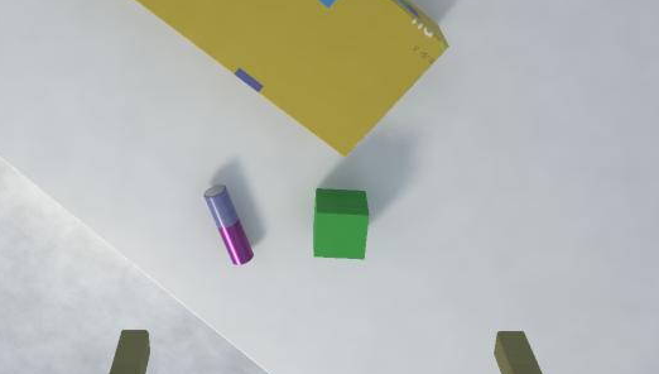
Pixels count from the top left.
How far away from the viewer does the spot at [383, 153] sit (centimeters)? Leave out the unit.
47
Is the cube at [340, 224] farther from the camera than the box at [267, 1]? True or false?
True
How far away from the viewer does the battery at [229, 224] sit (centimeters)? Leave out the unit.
47
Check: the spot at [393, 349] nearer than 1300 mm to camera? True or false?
True
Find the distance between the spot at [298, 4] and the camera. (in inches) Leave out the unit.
15
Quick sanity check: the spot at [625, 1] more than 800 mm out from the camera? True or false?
False
